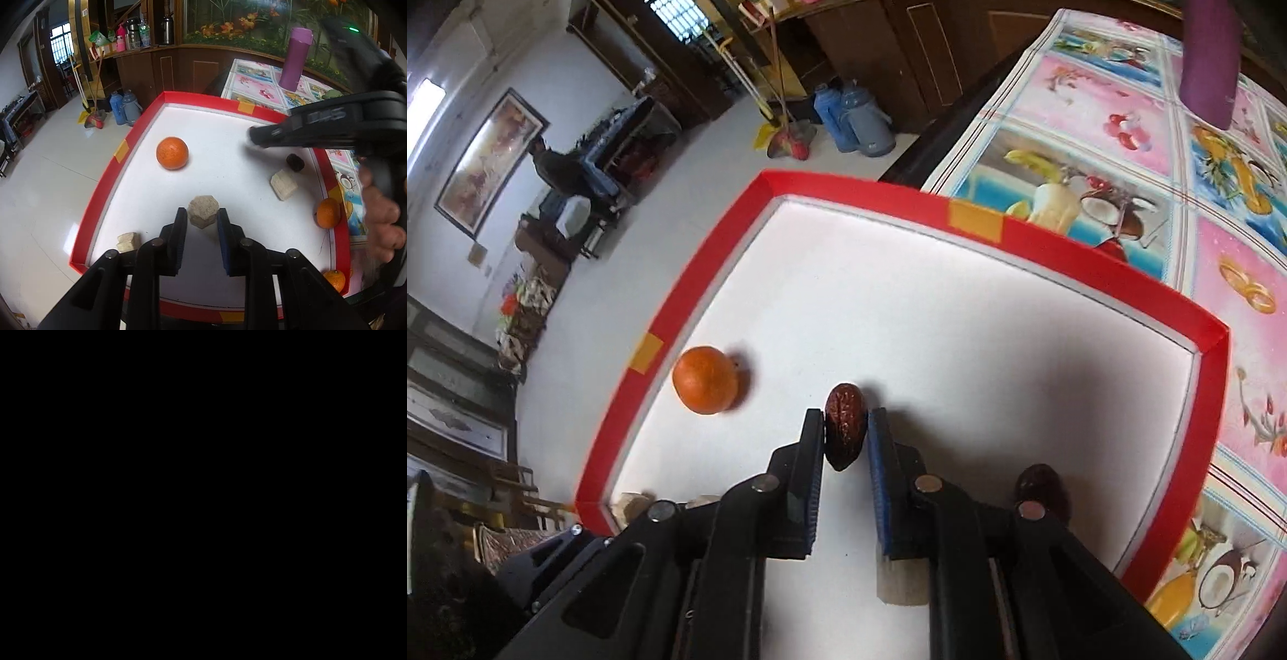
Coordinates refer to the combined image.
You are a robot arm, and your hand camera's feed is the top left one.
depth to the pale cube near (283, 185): 14.1 centimeters
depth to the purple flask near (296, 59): 29.9 centimeters
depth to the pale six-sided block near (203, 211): 12.0 centimeters
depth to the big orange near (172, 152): 14.6 centimeters
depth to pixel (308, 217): 14.2 centimeters
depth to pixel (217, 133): 20.7 centimeters
